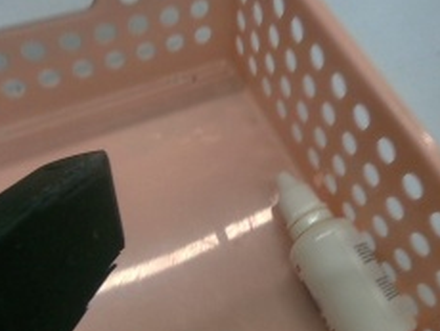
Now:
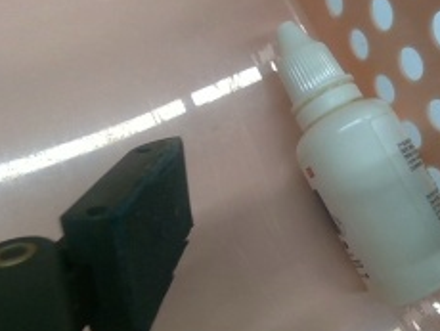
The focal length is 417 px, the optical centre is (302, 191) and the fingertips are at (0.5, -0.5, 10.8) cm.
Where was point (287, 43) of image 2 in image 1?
[284, 184]
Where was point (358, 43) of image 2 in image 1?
[330, 183]
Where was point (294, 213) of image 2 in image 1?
[291, 301]
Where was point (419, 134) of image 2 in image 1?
[373, 240]
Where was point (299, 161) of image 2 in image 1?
[292, 262]
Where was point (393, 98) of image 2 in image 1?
[354, 217]
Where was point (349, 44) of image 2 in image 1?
[325, 185]
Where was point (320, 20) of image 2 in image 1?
[307, 171]
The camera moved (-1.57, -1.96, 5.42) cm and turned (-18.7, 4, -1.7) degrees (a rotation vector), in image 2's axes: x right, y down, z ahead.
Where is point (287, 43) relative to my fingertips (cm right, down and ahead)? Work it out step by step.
Match in image 1: (284, 184)
Lens distortion: small
Without the rotation = (284, 184) rotated by (18.7, -4, 1.7) degrees = (255, 40)
Shift in x = 255 - 287 = -32 px
Pixels from centre = 255 - 302 = -47 px
Depth = (focal length · move right - pixels from centre · move ahead) / shift = (417 · (-1.57) - (-47) · 5.42) / (-32) = (-654.69 - (-254.74)) / (-32) = -399.95 / (-32) = 12.5 cm
Right of the camera = (x - centre x) · depth / focal length = (287 - 302) · 12.5 / 417 = -0.4 cm
Down from the camera = (y - centre y) · depth / focal length = (43 - 191) · 12.5 / 417 = -4.4 cm
From the fingertips = (right, down, depth) - fingertips = (-0.4, -4.4, 12.5) - (0.5, -0.5, 10.8) = (-0.9, -3.9, 1.7) cm
Between the fingers? no
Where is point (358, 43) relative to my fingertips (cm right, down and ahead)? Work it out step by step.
Match in image 1: (330, 183)
Lens distortion: small
Without the rotation = (330, 183) rotated by (18.7, -4, 1.7) degrees = (304, 42)
Shift in x = 304 - 358 = -54 px
Pixels from centre = 304 - 302 = 2 px
Depth = (focal length · move right - pixels from centre · move ahead) / shift = (417 · (-1.57) - 2 · 5.42) / (-54) = (-654.69 - 10.84) / (-54) = -665.53 / (-54) = 12.3 cm
Right of the camera = (x - centre x) · depth / focal length = (358 - 302) · 12.3 / 417 = 1.7 cm
Down from the camera = (y - centre y) · depth / focal length = (43 - 191) · 12.3 / 417 = -4.4 cm
From the fingertips = (right, down, depth) - fingertips = (1.7, -4.4, 12.3) - (0.5, -0.5, 10.8) = (1.2, -3.9, 1.5) cm
Between the fingers? no
